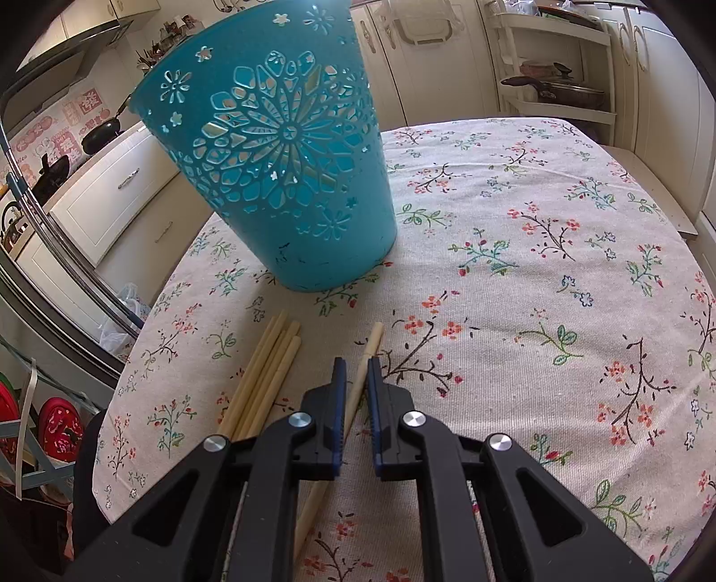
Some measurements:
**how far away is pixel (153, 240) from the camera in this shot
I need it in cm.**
100.2 cm

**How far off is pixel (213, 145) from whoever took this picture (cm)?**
9.1 cm

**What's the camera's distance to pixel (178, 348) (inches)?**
7.3 in

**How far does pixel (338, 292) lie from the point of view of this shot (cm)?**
17.1 cm

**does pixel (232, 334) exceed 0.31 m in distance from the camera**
no

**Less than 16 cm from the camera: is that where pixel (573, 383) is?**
yes

